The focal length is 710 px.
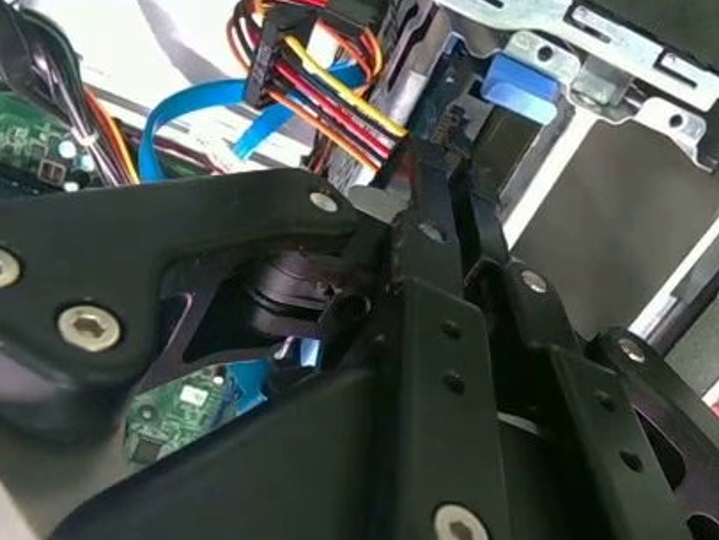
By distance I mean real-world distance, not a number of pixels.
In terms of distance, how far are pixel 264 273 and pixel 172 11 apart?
9.18 inches

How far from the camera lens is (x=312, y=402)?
81mm

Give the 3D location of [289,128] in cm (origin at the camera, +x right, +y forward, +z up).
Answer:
(-3.2, 32.0, 6.5)

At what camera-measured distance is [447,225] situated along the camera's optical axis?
121mm

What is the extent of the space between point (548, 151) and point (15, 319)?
131 millimetres

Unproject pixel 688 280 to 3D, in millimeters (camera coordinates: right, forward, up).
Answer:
(82, 172, -3)

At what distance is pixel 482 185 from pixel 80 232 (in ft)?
0.302

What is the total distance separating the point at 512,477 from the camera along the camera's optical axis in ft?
0.276

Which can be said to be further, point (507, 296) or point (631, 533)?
point (507, 296)

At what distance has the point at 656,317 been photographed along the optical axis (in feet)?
0.583

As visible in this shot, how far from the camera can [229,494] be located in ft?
0.220

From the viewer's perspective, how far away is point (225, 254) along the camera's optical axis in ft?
0.304

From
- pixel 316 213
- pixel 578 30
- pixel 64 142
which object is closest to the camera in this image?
pixel 316 213

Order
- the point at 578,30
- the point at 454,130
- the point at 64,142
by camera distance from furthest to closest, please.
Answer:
1. the point at 64,142
2. the point at 454,130
3. the point at 578,30

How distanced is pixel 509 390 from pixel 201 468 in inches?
2.12

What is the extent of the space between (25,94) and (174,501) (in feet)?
0.689

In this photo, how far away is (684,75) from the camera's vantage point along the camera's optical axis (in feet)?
0.465

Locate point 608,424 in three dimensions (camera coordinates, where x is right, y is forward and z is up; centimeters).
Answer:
(3.1, 8.8, -1.9)

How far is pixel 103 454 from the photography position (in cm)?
7.2

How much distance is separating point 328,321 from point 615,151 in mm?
181

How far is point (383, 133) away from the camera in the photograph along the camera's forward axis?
0.534ft

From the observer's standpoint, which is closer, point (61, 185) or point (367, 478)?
point (367, 478)

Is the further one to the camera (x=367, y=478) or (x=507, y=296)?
(x=507, y=296)
